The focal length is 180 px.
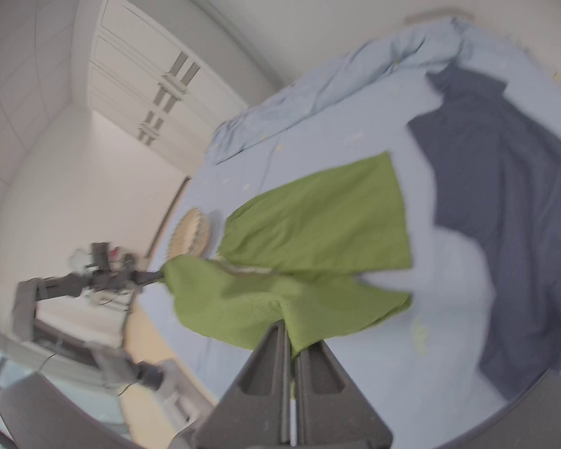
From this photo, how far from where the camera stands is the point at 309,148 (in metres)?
0.548

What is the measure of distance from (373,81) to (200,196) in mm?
975

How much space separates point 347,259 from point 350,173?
198 millimetres

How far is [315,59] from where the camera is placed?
119.7cm

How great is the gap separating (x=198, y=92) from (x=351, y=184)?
1.484m

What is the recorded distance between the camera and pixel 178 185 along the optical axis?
360.1 cm

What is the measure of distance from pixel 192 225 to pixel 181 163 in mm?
1835

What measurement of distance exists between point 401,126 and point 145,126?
234.2 centimetres

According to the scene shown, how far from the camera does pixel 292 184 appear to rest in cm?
49.8

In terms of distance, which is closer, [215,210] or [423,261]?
[423,261]

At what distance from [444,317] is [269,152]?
0.712m

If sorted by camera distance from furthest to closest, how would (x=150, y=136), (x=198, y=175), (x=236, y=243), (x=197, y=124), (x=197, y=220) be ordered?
(x=150, y=136) > (x=197, y=124) > (x=198, y=175) > (x=197, y=220) > (x=236, y=243)

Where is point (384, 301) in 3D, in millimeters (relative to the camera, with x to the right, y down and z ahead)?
(137, 101, 211)

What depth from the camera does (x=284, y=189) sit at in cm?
50.7

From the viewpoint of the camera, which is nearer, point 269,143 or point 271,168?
point 271,168

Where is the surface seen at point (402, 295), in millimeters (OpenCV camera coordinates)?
(168, 98, 215)

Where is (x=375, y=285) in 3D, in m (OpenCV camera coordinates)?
(0.147, 0.095, 0.258)

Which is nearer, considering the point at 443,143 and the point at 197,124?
the point at 443,143

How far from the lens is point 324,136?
0.529 m

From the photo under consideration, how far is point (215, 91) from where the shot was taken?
117.8cm

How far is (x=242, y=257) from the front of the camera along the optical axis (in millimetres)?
473

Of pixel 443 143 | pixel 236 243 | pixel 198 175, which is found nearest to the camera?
pixel 443 143

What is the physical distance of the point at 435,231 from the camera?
232mm
